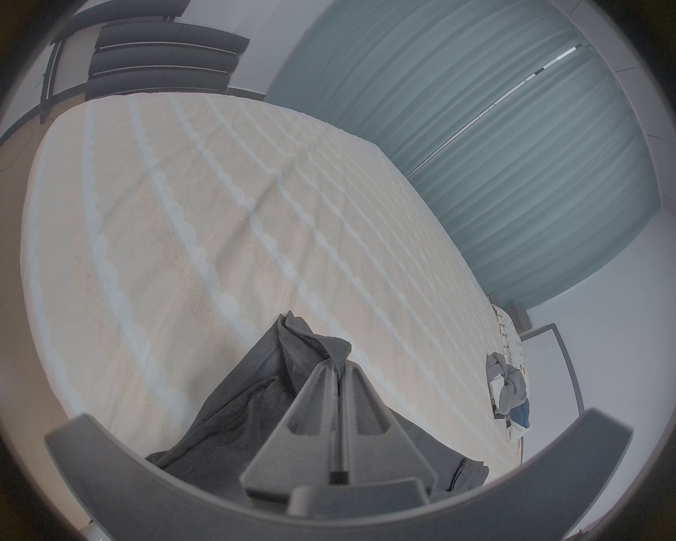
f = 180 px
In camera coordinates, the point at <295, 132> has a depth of 38 centimetres.
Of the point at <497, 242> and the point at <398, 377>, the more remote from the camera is the point at <497, 242>.
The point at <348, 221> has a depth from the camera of 32 centimetres.
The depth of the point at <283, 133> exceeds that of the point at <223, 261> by 19 centimetres.
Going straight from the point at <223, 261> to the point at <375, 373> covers 20 centimetres.
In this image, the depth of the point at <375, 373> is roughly 20 centimetres.
